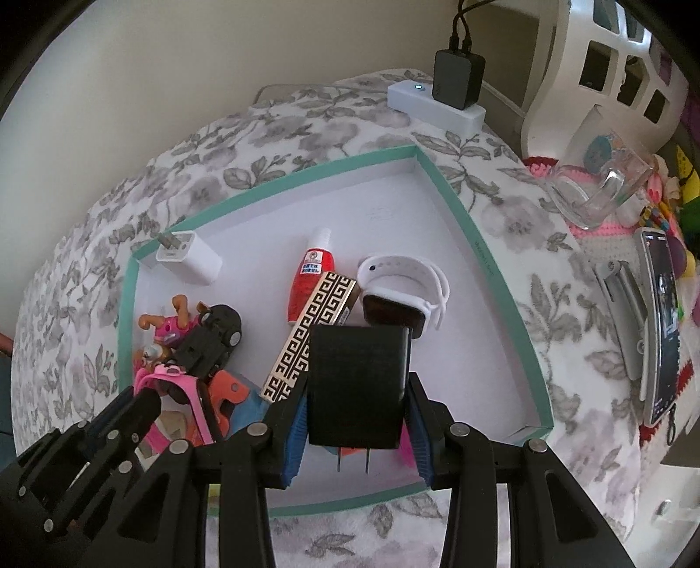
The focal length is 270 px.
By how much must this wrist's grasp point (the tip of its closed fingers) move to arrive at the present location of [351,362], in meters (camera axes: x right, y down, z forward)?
(-0.003, -0.016, -0.027)

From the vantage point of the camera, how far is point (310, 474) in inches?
5.70

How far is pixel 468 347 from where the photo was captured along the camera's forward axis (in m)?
0.161

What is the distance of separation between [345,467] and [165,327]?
15.9 cm

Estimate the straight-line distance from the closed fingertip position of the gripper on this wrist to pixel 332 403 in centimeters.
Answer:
3.2

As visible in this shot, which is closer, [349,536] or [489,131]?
[349,536]

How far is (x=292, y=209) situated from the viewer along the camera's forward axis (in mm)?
216

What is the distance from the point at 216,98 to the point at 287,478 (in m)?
0.516

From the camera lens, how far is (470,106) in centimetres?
21.4

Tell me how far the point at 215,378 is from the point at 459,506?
15.2cm

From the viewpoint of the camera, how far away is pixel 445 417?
8.3 centimetres

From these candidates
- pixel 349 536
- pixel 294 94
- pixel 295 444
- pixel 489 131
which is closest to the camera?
pixel 295 444

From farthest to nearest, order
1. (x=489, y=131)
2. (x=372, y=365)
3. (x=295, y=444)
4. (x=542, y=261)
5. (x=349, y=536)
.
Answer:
(x=489, y=131), (x=542, y=261), (x=349, y=536), (x=372, y=365), (x=295, y=444)

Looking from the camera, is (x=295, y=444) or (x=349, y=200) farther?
(x=349, y=200)

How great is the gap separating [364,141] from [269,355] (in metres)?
0.228

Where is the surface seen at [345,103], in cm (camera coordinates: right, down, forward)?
(-1.3, -27.0, 28.1)

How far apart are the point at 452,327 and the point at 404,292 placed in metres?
0.040

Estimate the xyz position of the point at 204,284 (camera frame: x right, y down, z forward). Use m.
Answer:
(-0.125, -0.020, 0.200)

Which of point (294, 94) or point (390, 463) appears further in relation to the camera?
point (294, 94)

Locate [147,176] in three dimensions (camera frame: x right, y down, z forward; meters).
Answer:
(-0.336, -0.213, 0.299)

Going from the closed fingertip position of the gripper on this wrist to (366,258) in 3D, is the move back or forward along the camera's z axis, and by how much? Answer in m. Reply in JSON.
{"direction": "forward", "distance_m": 0.040}

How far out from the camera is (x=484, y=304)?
16.8 cm

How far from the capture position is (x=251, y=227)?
0.215 m

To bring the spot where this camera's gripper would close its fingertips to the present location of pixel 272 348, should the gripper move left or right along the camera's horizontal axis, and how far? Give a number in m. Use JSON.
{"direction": "left", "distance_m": 0.057}

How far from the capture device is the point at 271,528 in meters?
0.133

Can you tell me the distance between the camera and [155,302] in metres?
0.205

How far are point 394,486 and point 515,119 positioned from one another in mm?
446
